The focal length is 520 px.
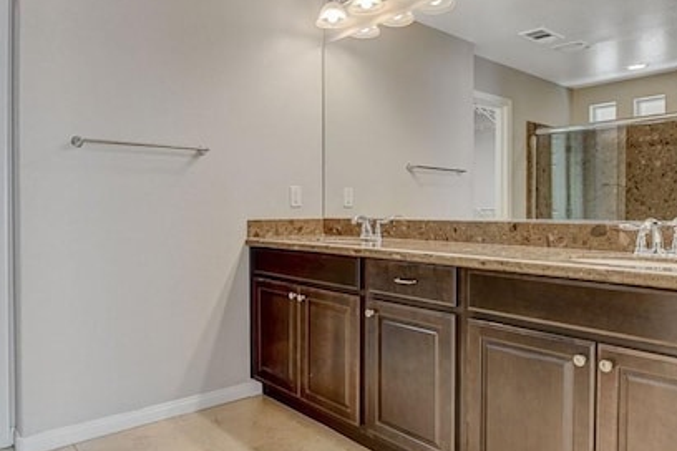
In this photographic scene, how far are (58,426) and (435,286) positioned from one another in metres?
1.67

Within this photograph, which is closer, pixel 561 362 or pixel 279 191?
pixel 561 362

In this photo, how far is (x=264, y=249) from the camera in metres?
2.64

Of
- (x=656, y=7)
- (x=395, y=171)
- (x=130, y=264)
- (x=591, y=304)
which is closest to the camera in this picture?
(x=591, y=304)

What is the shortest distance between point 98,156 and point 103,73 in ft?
1.21

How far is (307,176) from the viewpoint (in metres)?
2.95

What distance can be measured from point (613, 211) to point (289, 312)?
1409mm

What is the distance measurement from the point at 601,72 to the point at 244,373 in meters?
2.14

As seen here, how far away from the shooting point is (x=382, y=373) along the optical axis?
2.04 meters

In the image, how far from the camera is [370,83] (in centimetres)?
292

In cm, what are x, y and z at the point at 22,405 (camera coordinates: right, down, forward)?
(-129, 74, 203)

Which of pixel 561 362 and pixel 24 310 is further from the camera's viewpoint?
pixel 24 310

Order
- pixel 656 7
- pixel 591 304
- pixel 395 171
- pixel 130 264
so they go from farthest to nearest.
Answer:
pixel 395 171 → pixel 130 264 → pixel 656 7 → pixel 591 304

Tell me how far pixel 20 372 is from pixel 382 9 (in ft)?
7.85

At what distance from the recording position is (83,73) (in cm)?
212

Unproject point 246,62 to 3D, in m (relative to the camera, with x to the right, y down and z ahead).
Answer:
(-0.49, -0.86, 2.67)

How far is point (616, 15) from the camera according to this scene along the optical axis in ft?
6.57

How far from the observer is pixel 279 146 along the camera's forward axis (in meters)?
2.82

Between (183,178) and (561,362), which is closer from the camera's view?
(561,362)

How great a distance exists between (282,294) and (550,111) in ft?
4.66

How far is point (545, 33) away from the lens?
2193 mm

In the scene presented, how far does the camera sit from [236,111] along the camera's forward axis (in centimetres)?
263

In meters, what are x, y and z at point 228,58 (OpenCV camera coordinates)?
(-0.57, -0.86, 2.60)
